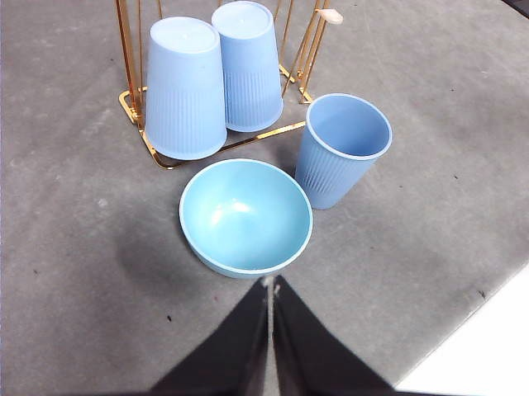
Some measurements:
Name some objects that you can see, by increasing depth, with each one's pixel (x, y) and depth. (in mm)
- blue plastic cup: [185, 115]; 336 mm
- blue plastic cup: [254, 101]; 384 mm
- light blue bowl: [241, 218]; 386 mm
- blue plastic cup: [344, 134]; 398 mm
- gold wire rack: [132, 100]; 406 mm

